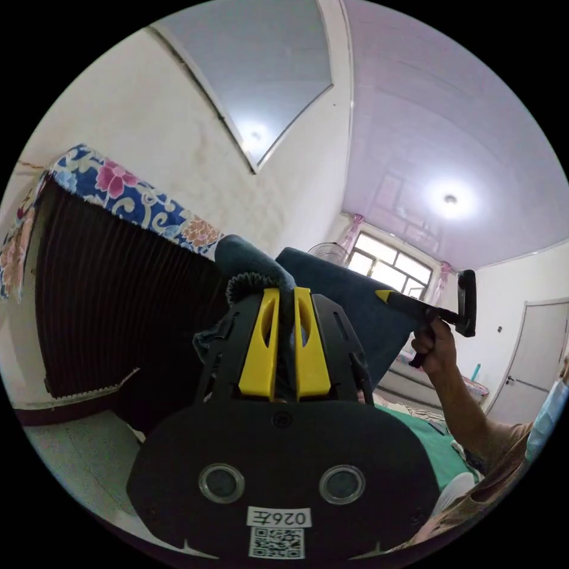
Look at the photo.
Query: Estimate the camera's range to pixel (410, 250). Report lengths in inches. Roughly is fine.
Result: ~128 inches
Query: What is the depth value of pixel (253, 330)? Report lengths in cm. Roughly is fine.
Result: ~9 centimeters
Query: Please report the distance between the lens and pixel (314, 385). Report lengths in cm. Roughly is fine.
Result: ~6 centimeters
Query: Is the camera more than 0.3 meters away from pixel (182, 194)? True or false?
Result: true
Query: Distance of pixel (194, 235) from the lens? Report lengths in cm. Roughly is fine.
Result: ~51 centimeters
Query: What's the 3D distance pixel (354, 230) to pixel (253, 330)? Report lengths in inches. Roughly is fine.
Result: ~153 inches
